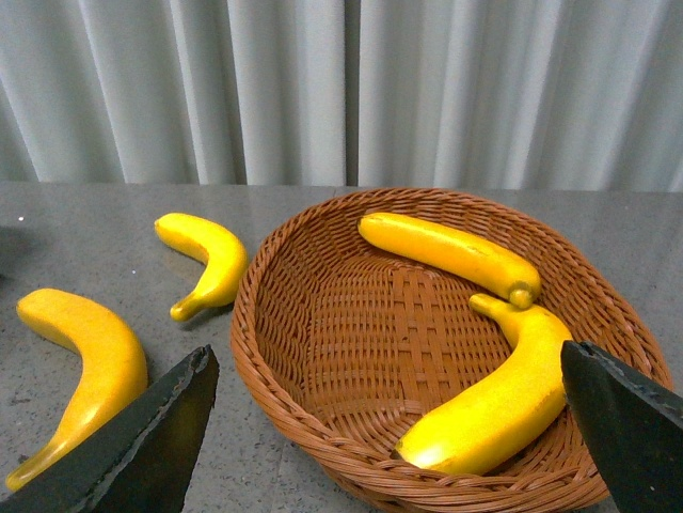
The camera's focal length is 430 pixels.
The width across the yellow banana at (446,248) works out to 3.8 centimetres.
